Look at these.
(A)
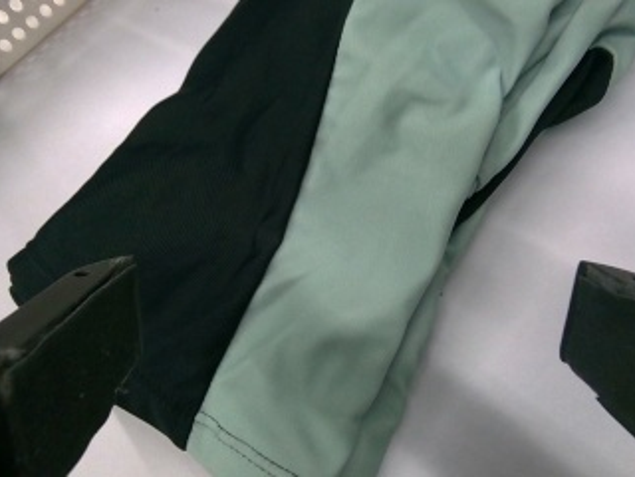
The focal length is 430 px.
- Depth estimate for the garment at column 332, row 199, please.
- About 14.3 centimetres.
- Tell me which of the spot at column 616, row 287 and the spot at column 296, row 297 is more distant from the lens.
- The spot at column 296, row 297.
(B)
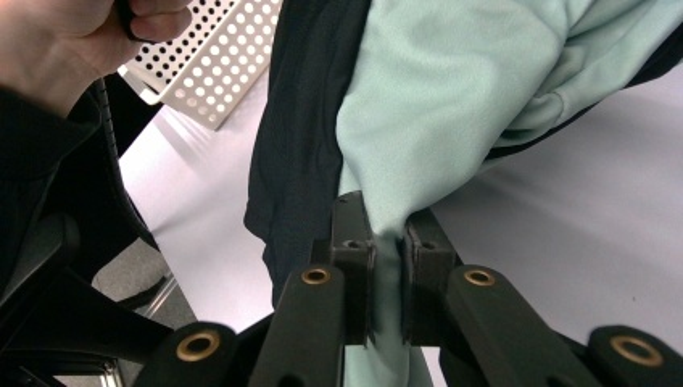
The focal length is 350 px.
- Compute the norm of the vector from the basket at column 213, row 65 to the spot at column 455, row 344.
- About 36.7 centimetres.
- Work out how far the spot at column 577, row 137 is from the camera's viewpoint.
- About 20.4 centimetres.
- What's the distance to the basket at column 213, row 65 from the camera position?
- About 35.8 centimetres.
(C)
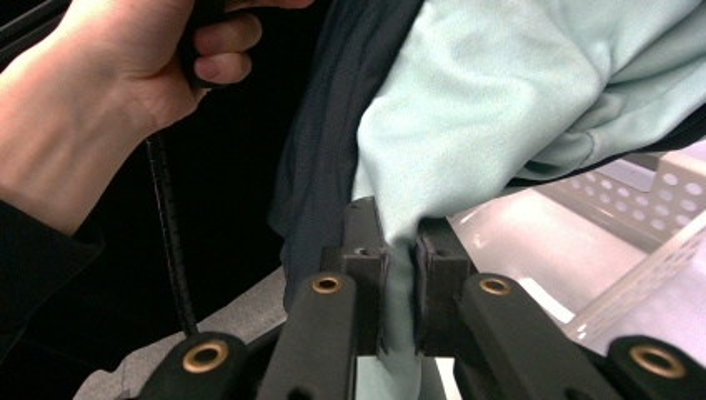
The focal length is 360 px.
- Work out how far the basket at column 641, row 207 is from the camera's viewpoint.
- About 27.7 centimetres.
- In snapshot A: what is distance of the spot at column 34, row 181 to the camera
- About 26.0 centimetres.
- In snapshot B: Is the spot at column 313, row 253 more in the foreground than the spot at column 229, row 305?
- Yes.
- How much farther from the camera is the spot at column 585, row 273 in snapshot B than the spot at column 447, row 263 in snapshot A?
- 3.5 centimetres.
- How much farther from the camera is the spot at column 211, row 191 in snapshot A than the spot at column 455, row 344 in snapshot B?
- 9.9 centimetres.
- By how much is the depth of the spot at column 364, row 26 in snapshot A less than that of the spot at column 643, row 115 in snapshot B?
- 5.0 centimetres.
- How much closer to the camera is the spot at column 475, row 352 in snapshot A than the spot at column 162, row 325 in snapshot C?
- 94.5 centimetres.
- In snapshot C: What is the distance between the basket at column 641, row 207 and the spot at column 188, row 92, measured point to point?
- About 32.7 centimetres.
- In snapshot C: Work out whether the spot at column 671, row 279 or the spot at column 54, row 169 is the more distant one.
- The spot at column 671, row 279.
